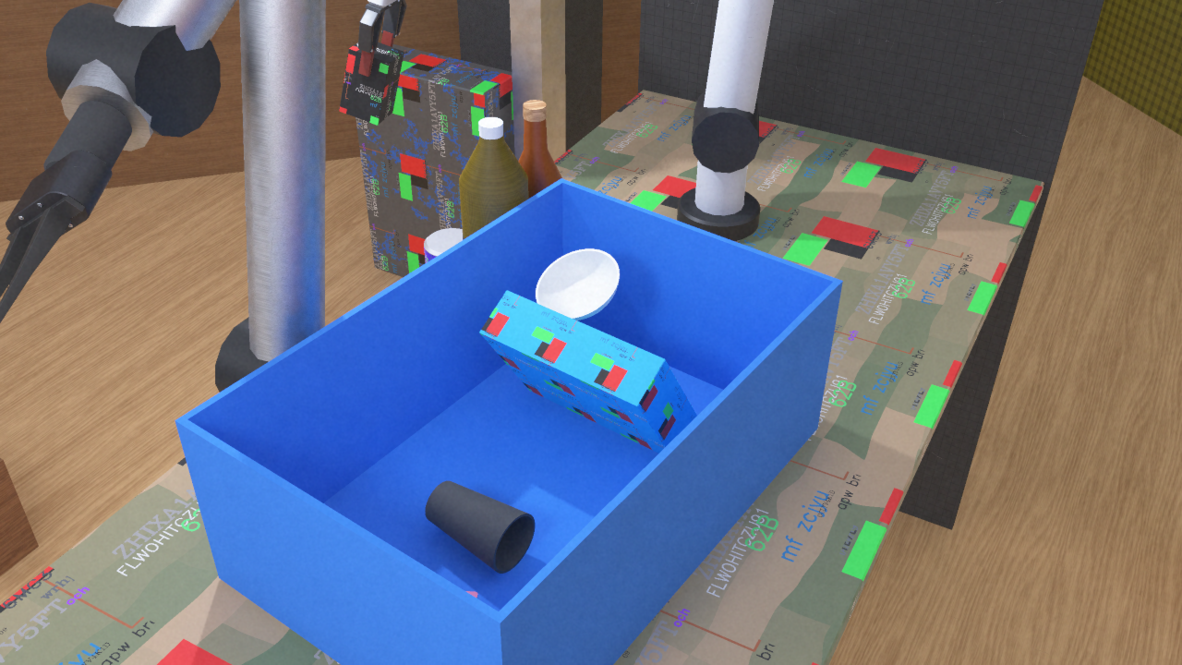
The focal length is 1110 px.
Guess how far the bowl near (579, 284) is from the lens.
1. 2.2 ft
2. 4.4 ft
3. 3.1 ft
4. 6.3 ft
2
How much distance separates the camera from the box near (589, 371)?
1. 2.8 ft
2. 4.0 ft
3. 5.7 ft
2
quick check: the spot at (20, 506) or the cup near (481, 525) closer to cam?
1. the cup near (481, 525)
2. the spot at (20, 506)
1
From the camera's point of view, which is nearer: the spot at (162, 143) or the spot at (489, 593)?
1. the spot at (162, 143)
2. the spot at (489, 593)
2
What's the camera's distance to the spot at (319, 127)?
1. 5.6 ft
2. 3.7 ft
2
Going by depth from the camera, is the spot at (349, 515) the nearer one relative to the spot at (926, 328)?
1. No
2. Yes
2
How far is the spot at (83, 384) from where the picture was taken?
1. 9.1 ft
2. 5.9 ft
1
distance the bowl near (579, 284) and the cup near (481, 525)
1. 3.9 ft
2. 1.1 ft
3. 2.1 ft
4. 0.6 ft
2
